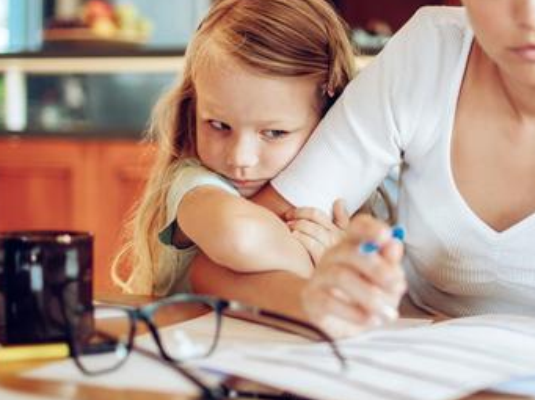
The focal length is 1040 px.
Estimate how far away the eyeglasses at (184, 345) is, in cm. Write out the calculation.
Edge pixels: (72, 325), (346, 359)
True size ≈ 22.1 cm
Size in pixels = sqrt((346 - 72)^2 + (359 - 325)^2) = 276 px
Distance from the camera = focal length * true size / size in pixels = 1040 * 22.1 / 276 = 83.3 cm
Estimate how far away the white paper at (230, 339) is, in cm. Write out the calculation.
Edge pixels: (25, 375), (429, 322)
True size ≈ 30.3 cm
Size in pixels = sqrt((429 - 25)^2 + (375 - 322)^2) = 407 px
Distance from the camera = focal length * true size / size in pixels = 1040 * 30.3 / 407 = 77.4 cm
